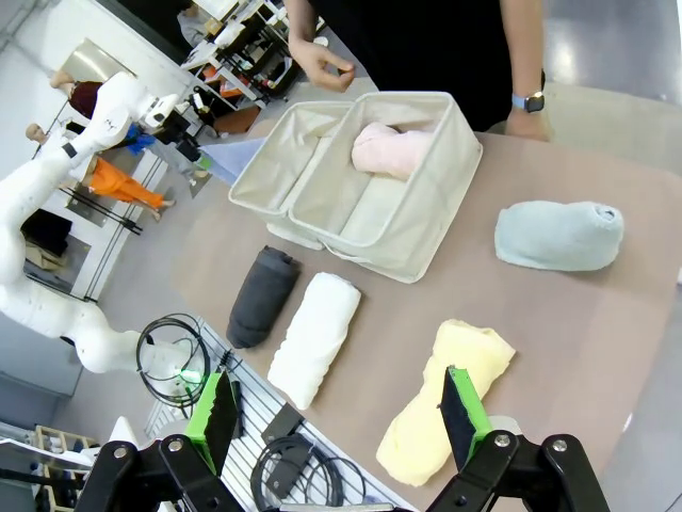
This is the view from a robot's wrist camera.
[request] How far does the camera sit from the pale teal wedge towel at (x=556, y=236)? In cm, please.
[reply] 38.4 cm.
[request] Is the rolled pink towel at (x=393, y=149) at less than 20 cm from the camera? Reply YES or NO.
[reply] NO.
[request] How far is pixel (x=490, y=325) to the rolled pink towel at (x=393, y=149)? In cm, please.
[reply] 31.0 cm.
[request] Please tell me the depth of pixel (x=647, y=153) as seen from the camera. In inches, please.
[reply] 48.1 in.
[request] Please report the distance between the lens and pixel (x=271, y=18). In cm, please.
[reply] 280.3 cm.
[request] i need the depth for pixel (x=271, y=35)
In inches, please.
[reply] 112.5 in.
